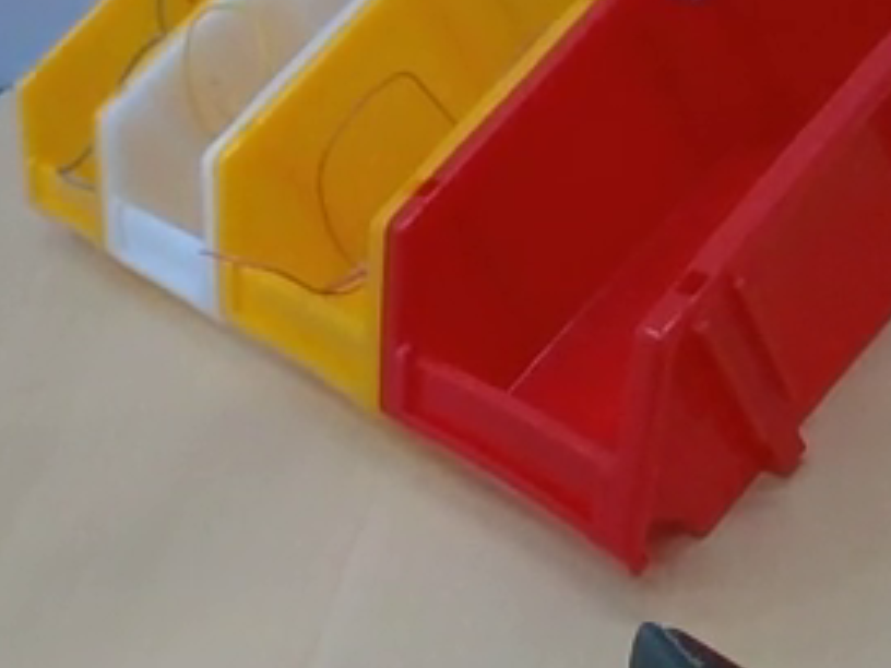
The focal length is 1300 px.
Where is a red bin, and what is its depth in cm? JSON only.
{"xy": [836, 165], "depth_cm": 32.6}
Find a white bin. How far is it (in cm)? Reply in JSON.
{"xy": [283, 1], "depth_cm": 60.1}
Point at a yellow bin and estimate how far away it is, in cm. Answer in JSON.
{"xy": [80, 73], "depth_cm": 68.2}
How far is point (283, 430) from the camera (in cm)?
50.6
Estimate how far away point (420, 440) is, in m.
0.458
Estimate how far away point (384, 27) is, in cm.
50.3
